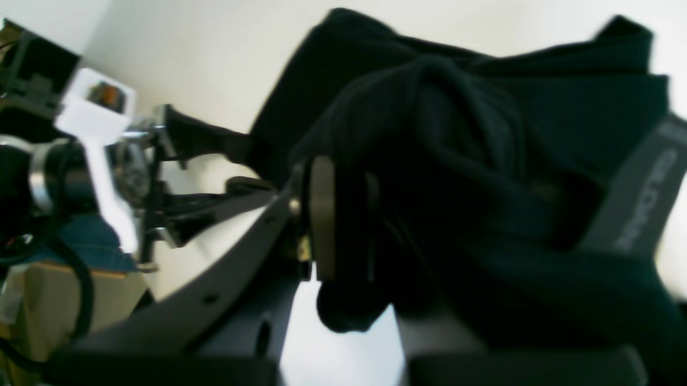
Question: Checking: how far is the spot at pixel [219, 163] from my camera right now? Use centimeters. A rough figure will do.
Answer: 31 centimeters

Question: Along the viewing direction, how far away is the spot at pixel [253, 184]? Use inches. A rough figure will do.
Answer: 10 inches

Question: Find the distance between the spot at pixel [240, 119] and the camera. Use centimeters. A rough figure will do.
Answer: 30 centimeters

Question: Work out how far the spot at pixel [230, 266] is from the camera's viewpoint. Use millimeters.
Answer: 67 millimeters

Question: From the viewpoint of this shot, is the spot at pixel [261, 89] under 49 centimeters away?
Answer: yes

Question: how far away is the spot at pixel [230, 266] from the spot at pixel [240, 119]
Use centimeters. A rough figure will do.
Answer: 26 centimeters

